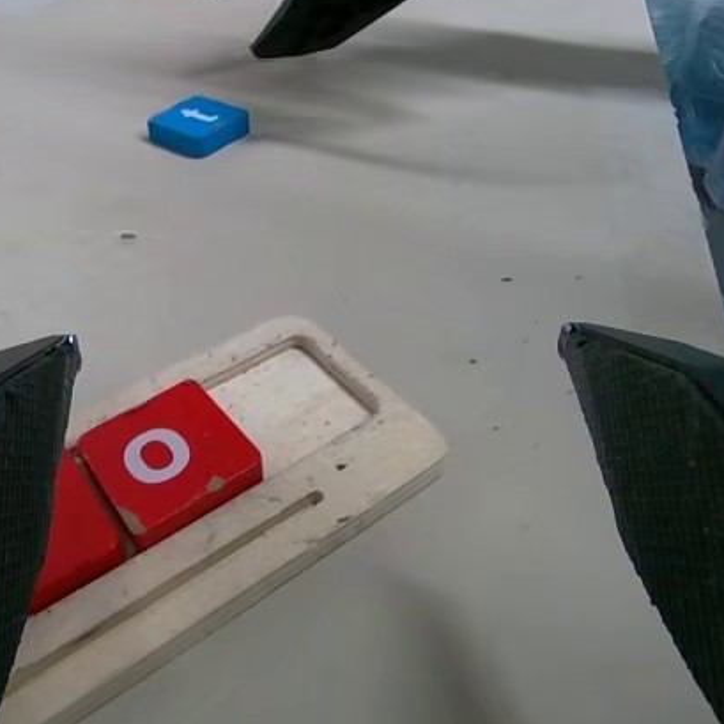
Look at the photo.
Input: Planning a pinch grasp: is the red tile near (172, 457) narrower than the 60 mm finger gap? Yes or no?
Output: Yes
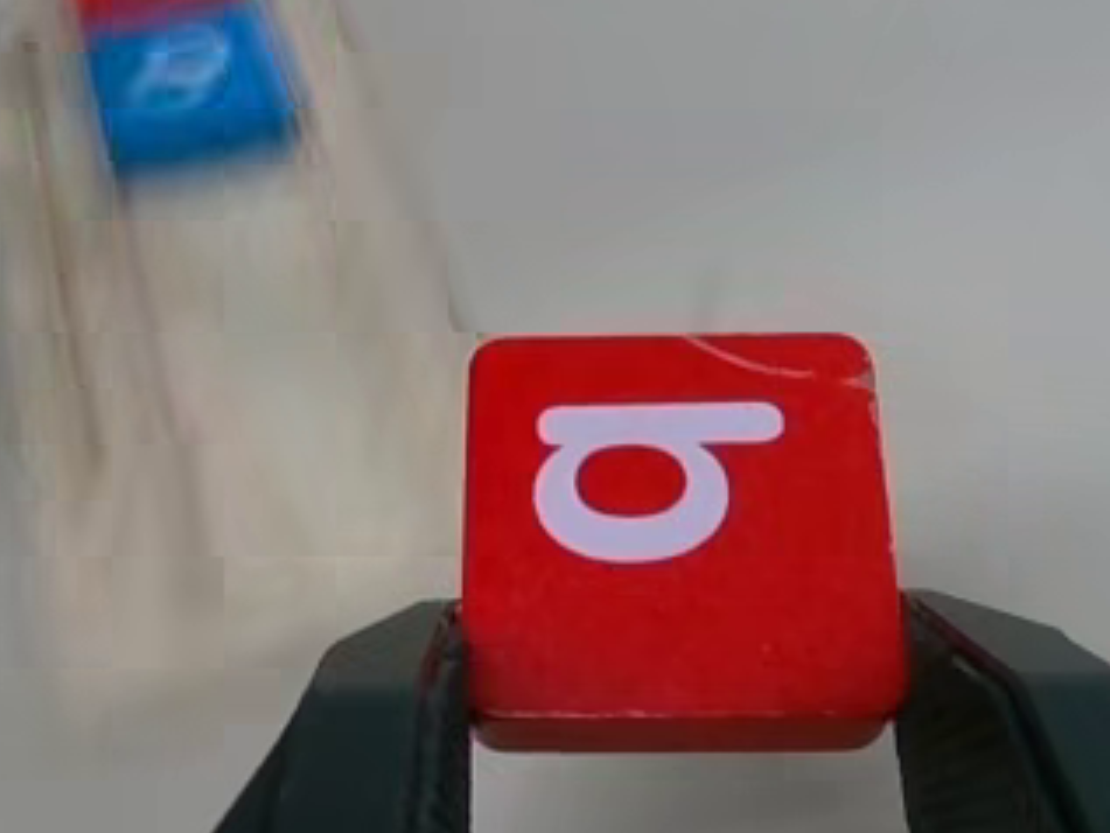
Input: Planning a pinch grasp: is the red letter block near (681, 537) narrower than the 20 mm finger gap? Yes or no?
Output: No
